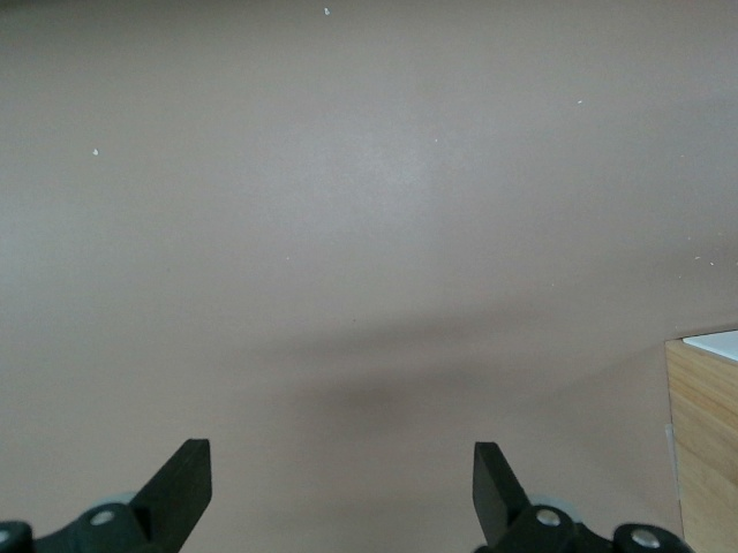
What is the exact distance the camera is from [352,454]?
21.76 inches

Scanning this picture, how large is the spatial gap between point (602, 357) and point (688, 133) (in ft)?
0.89

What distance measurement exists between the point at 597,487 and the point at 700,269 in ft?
0.95

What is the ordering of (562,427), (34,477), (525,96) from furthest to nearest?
(34,477), (562,427), (525,96)

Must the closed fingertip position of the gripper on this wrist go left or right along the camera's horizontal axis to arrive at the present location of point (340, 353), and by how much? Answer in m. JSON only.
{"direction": "left", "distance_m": 0.028}

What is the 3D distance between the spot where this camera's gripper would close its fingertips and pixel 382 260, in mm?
371

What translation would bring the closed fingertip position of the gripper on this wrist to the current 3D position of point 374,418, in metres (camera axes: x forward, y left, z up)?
(0.382, -0.012, -0.106)

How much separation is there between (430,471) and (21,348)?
534 mm

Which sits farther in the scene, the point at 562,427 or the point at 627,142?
the point at 562,427

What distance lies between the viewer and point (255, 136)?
51.4 cm

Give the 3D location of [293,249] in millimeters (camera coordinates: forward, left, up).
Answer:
(527, 93, 38)

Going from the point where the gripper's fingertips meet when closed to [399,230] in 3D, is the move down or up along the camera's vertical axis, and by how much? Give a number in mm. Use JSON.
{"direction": "up", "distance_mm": 121}

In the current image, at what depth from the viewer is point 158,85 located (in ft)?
1.68

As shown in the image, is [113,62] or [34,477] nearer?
[113,62]

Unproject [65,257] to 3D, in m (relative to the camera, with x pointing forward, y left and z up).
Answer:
(0.539, 0.374, 0.029)

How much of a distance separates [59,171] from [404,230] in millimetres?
416

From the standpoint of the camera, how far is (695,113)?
1.615 ft

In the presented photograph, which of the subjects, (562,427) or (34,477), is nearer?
(562,427)

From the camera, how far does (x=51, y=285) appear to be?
0.54 metres

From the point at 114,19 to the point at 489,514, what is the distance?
24.41 inches

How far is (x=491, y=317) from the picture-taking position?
527 millimetres

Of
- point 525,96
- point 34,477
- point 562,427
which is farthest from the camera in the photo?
point 34,477

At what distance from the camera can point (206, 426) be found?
0.56 metres

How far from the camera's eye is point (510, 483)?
0.399ft

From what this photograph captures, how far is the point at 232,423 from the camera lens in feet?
1.82

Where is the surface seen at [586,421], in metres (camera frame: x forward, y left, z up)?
(0.536, -0.258, -0.169)

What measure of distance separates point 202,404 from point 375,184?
1.126 feet
